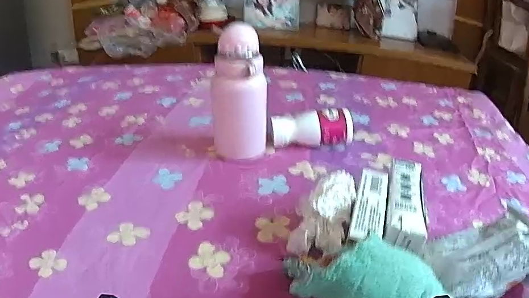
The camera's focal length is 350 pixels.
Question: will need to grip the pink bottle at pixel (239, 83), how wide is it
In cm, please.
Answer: 7

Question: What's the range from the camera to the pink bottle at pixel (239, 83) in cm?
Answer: 38

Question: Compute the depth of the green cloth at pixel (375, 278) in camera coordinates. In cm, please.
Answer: 21

